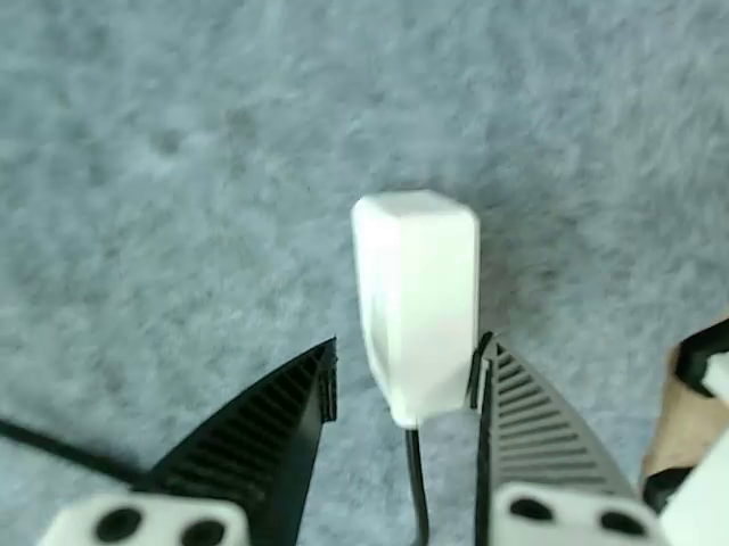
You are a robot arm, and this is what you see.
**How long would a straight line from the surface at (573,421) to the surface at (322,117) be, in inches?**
My estimate is 3.8 inches.

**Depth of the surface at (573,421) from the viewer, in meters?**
Roughly 0.098 meters.

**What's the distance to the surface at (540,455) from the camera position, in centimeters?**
About 9.0 centimeters from the camera.

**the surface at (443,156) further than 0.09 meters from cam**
yep

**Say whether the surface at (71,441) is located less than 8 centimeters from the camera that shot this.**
nope

